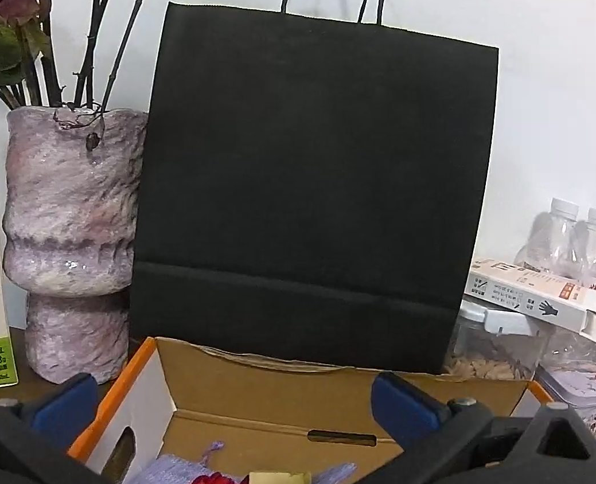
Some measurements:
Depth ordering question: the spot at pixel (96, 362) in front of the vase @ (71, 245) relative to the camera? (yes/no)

no

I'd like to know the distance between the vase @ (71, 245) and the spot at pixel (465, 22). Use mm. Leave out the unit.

423

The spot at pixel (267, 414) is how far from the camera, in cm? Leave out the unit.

32.1

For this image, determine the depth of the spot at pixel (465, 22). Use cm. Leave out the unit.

37.6

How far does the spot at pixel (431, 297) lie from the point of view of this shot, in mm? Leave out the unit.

313

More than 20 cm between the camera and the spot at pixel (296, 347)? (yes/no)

yes

